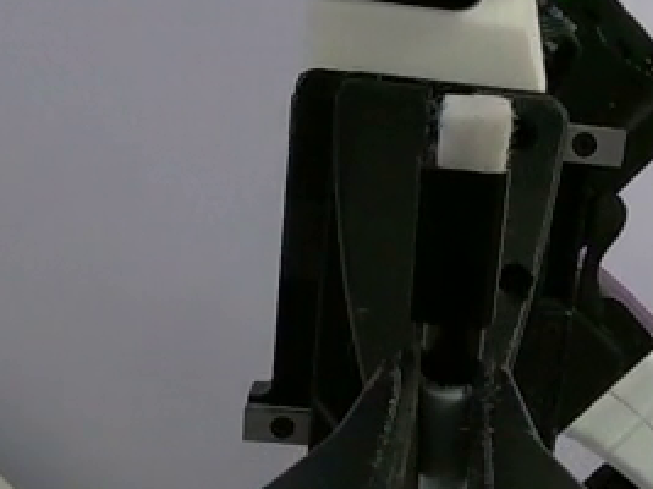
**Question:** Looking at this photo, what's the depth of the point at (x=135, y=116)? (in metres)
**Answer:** 0.824 metres

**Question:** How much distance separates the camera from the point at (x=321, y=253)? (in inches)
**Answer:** 9.0 inches

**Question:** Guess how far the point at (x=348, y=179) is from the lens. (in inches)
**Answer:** 8.2 inches

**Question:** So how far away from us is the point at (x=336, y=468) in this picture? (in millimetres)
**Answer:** 99 millimetres

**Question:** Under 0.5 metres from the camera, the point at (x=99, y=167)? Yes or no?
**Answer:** no

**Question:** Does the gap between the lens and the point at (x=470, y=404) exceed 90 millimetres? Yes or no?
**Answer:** yes

